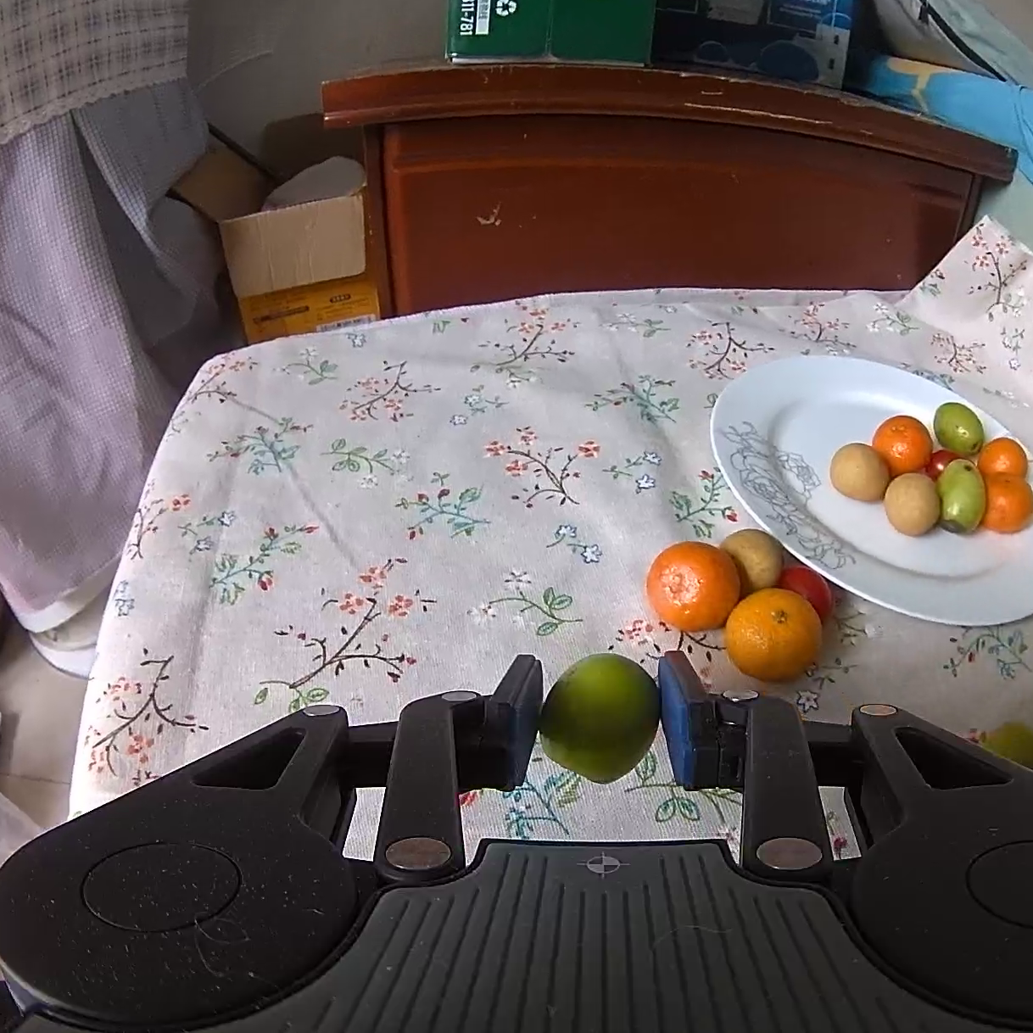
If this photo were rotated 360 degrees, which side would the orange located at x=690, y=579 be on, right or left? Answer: right
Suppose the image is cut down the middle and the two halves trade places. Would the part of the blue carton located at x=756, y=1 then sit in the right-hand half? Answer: no
